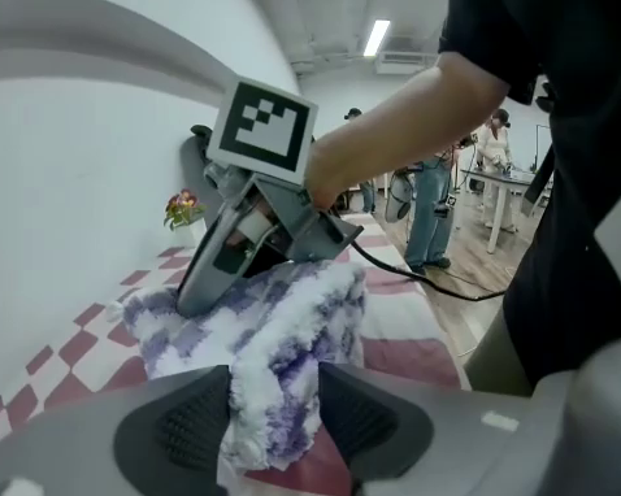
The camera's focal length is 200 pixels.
> Pixel (233, 277) vs pixel (390, 321): is the first one farther from the camera?
1: Yes
2: No
2
> Pixel (160, 251) vs pixel (356, 403): is the first one farther from the camera?
1: No
2: Yes
2
> Pixel (431, 346) vs pixel (259, 227): is the first one farther from the camera?
1: Yes
2: No
1
> Determine whether pixel (308, 225) is positioned at a distance of less than 6.1 cm from the camera.
1: Yes
2: No
2
> need distance pixel (233, 277) to pixel (431, 346)
1: 29 cm
2: 19 cm
2
> How far would I have to move to get from pixel (308, 225) to pixel (259, 227) in a straight line?
1: 6 cm
2: 4 cm
2
